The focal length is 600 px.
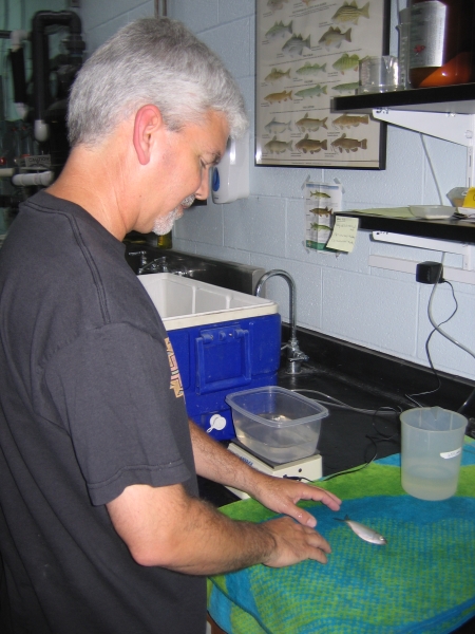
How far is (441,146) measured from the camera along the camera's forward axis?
1.45m

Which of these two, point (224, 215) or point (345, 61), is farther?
point (224, 215)

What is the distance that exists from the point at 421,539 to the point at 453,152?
888 mm

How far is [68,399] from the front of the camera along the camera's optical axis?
0.66 meters

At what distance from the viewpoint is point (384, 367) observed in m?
1.69

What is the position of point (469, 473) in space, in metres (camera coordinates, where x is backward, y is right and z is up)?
(-1.26, 0.49, -0.33)

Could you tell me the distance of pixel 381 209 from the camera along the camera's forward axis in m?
1.44

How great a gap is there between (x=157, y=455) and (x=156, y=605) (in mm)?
310

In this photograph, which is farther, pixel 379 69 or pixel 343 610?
pixel 379 69

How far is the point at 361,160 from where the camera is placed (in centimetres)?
165

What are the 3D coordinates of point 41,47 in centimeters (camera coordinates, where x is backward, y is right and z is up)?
(-300, -98, 135)

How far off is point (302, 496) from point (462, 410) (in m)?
0.57

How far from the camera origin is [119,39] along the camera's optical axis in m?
0.83

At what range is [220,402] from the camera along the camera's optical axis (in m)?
1.60

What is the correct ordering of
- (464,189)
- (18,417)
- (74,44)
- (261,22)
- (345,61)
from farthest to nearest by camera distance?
(74,44) > (261,22) > (345,61) > (464,189) > (18,417)

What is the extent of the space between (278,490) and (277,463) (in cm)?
17

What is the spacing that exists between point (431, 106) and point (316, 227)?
64 centimetres

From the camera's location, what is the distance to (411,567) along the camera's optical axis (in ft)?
3.17

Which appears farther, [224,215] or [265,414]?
[224,215]

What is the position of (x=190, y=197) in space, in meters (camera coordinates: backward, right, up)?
(-0.94, -0.07, 0.19)

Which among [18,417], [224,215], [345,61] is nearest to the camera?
[18,417]

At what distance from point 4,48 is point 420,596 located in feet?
12.2

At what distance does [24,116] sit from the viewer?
328 centimetres
